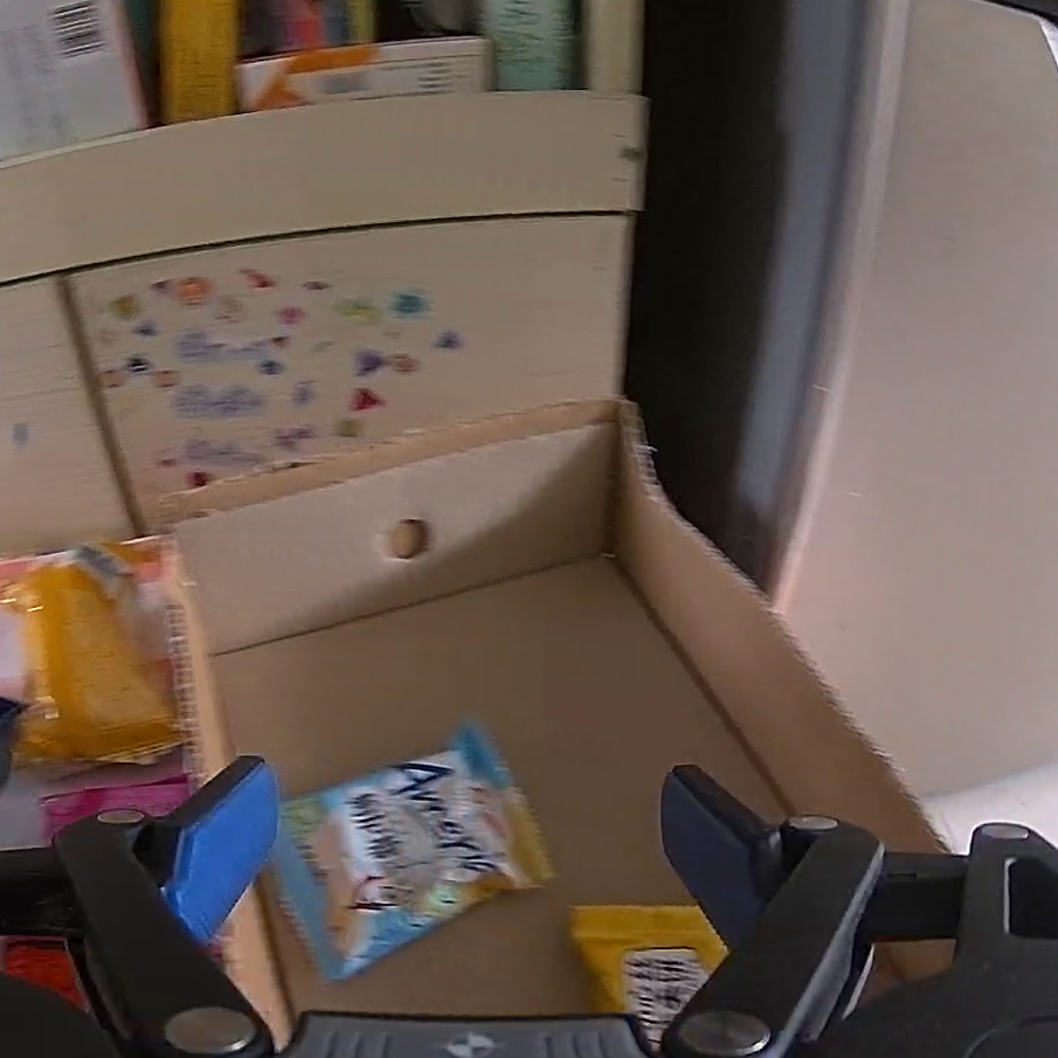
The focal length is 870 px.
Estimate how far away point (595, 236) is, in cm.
38.2
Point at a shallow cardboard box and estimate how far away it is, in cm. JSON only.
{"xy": [727, 583], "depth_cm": 30.9}
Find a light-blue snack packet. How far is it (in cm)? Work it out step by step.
Position in the image: (406, 852)
Edges: (282, 907), (519, 788)
Span in pixels = √((519 - 282)² + (907 - 788)²) = 265 px
True span ≈ 8.8 cm
Distance = focal length · true span / span in pixels = 870 · 8.8 / 265 = 28.9 cm
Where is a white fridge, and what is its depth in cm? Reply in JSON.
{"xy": [1020, 361], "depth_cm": 32.9}
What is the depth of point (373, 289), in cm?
38.6
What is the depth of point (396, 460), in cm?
33.5
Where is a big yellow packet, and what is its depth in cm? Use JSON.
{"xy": [96, 677], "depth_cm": 31.6}
